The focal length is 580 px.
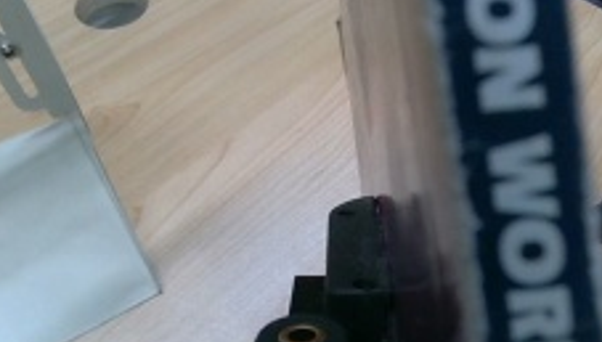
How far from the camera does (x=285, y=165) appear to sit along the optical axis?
33.3 cm

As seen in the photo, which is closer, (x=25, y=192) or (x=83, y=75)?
(x=25, y=192)

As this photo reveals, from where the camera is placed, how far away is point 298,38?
1.306 ft

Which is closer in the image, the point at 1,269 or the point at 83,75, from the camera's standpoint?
the point at 1,269

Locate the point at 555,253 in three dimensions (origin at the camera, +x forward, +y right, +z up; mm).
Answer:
(37, 17, -5)

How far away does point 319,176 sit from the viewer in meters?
0.329

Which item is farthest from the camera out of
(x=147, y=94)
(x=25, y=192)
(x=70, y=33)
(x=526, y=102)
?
(x=70, y=33)

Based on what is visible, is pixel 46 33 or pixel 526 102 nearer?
pixel 526 102

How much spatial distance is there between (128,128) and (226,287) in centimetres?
12.3

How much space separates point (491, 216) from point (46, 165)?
0.333 m

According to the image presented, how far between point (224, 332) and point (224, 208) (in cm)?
7.1

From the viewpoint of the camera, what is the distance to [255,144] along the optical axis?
0.343 m

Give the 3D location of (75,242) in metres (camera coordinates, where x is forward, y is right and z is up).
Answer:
(0.303, -0.115, -0.037)

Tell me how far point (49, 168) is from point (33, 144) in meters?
0.021

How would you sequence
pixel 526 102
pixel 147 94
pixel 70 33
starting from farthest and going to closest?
pixel 70 33, pixel 147 94, pixel 526 102

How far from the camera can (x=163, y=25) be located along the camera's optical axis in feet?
1.335

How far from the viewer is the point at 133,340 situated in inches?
10.71

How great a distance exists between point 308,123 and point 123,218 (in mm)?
120

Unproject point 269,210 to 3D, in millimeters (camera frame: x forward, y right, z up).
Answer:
(315, -17, -22)

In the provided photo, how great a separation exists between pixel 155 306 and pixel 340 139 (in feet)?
0.466

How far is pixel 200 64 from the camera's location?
0.383 metres

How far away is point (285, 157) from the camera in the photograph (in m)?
0.337

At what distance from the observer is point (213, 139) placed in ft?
1.134
